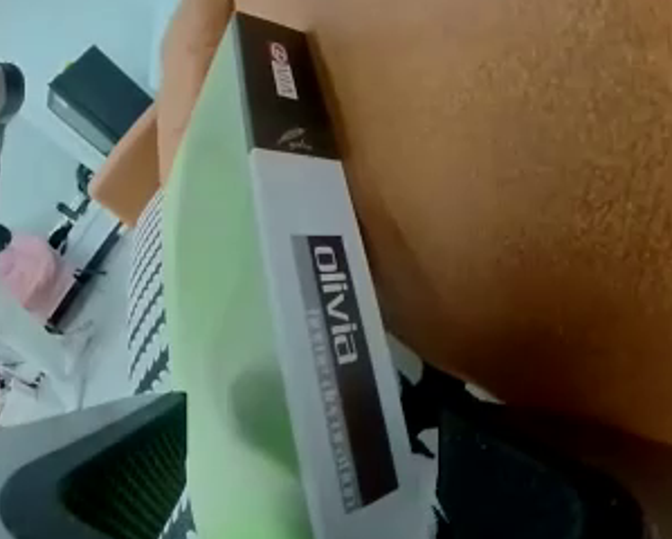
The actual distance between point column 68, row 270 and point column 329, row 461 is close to 2.93 meters.
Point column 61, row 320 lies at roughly 2.20 meters from the camera.
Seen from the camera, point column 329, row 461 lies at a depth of 0.08 meters.
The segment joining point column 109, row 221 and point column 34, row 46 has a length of 1.46 meters.
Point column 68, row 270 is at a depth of 2.16 meters.
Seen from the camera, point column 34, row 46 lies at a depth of 1.52 meters.
